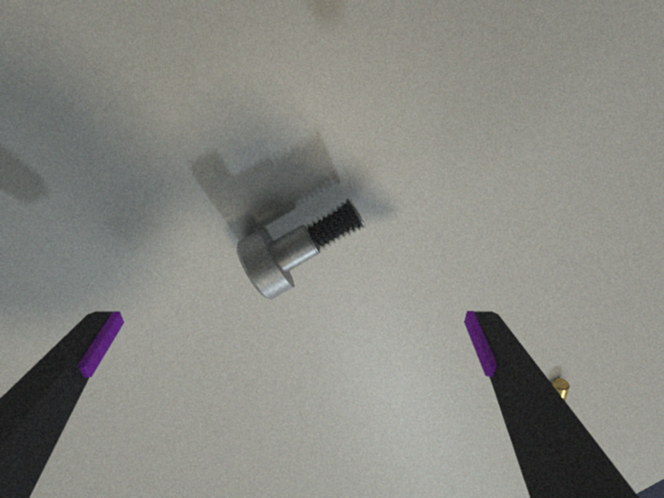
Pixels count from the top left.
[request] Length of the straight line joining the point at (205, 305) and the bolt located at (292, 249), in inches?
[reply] Just about 1.8 inches.
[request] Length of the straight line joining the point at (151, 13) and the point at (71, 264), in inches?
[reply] Just about 3.1 inches.
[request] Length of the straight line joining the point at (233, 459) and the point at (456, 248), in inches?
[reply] Just about 6.0 inches.
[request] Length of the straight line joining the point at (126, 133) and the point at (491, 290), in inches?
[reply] Just about 6.5 inches.
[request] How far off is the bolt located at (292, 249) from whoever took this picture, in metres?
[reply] The depth is 0.129 metres.
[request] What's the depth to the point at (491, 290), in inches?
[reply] It's about 7.6 inches away.
